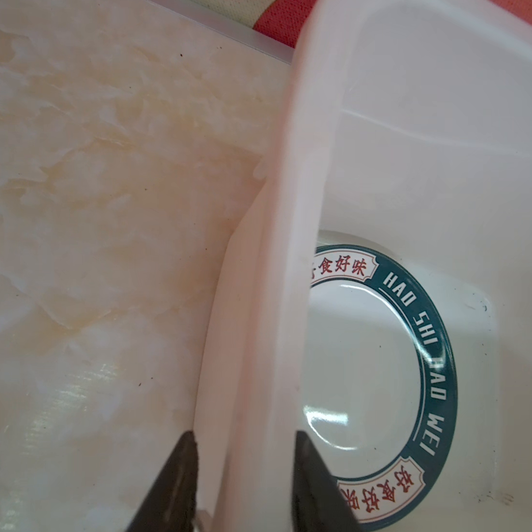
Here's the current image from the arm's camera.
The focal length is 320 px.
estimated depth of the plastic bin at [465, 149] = 158 mm
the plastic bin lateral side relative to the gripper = right
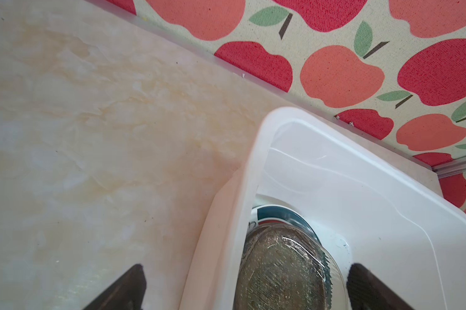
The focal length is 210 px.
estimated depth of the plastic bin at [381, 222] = 321 mm
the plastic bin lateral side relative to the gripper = right
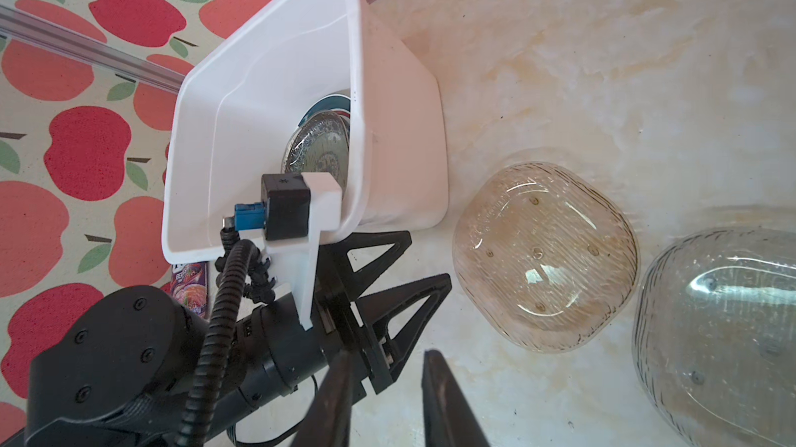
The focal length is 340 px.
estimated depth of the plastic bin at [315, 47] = 381 mm
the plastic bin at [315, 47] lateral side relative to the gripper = left
